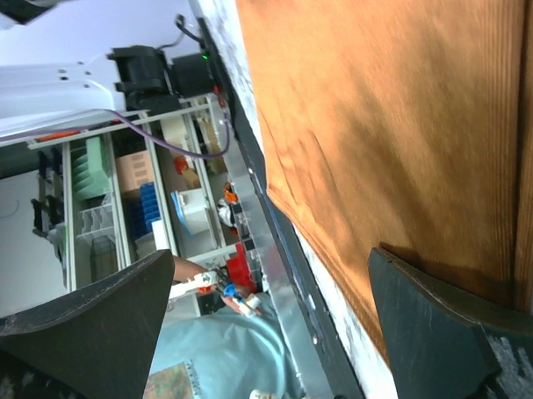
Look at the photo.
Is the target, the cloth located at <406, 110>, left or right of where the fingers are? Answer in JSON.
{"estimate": "right"}
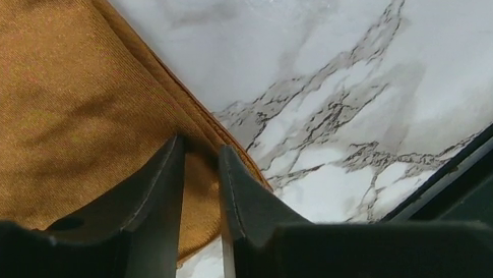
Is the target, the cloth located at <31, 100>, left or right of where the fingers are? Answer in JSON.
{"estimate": "left"}
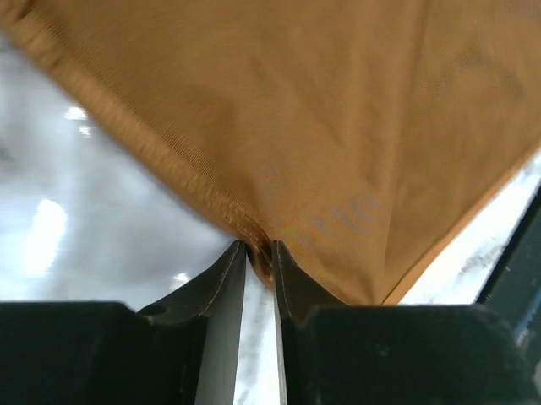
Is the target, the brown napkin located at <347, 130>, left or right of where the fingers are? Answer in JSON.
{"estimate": "right"}
